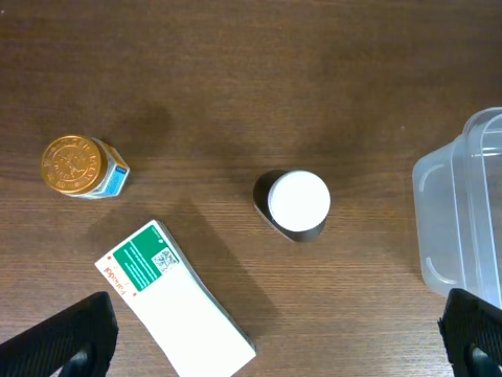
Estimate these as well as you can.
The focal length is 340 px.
From the camera's view, the space between the gold-lidded jar and the white cap at pixel column 298, row 198 lies on which side of the white cap at pixel column 298, row 198, left or right?
left
In a Ken Burns effect going from the white cap at pixel column 298, row 198 to the gold-lidded jar, does the view drift right or left?
left
